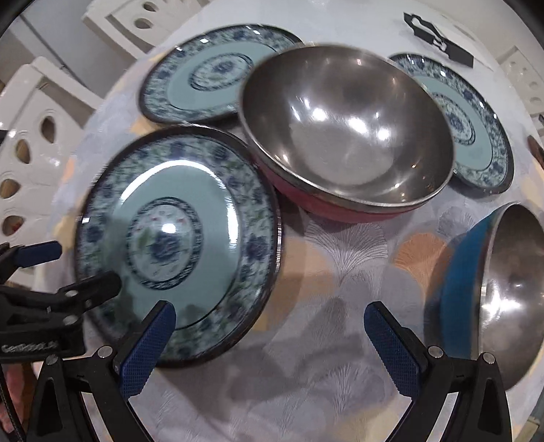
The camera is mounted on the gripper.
- which nearer the spot at pixel (386, 134) vs the spot at pixel (301, 372): spot at pixel (301, 372)
- the spot at pixel (155, 389) distance to camera (m): 0.13
- sensor-to-spot at pixel (385, 404) distance (m): 0.11
- depth to the spot at pixel (407, 337) (m): 0.07
